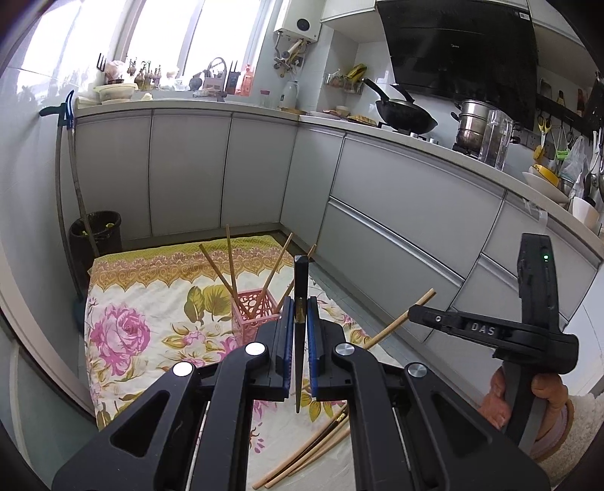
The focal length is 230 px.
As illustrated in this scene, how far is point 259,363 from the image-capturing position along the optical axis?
0.074 meters

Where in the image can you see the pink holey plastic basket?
[254, 312]

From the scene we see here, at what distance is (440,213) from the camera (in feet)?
2.252

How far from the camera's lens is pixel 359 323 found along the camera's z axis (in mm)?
977

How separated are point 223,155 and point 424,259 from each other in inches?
40.82

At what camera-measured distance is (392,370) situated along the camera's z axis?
70mm

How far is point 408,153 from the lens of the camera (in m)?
0.743

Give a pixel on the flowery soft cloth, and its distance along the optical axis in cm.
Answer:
[125,340], 33.2 cm

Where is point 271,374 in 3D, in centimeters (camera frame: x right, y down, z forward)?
(-1.0, 4.3, 7.0)

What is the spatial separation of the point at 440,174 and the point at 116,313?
99.5 cm

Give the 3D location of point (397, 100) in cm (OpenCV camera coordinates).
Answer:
(45.7, -69.8, 88.4)

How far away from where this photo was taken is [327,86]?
1.394 m

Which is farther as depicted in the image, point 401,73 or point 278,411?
point 401,73

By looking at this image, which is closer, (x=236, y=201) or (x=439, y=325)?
(x=439, y=325)

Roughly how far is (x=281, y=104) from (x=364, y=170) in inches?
40.84

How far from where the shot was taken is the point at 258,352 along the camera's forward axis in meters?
0.076

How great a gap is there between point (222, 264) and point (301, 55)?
1.772m

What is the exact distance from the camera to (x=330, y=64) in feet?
4.307

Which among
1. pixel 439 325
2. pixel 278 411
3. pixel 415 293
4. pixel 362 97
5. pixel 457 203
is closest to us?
pixel 439 325
